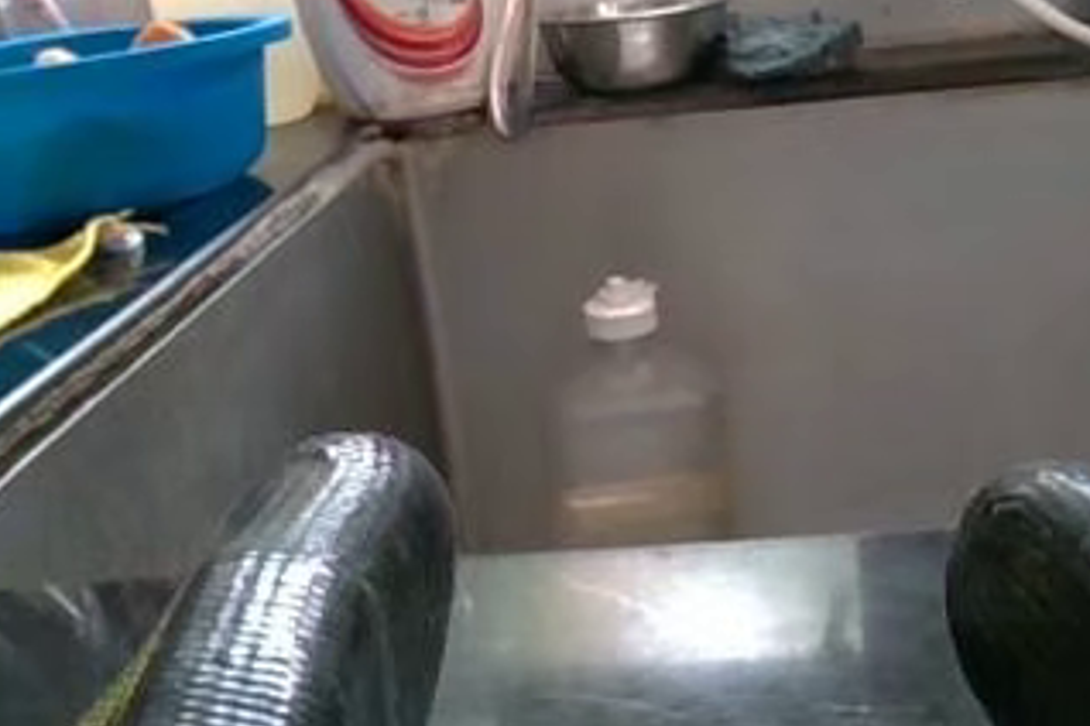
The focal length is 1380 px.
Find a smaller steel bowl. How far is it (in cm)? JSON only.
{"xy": [632, 46], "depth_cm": 57.9}
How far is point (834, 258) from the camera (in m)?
0.602
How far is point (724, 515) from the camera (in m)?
0.604
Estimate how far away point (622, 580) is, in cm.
19.2
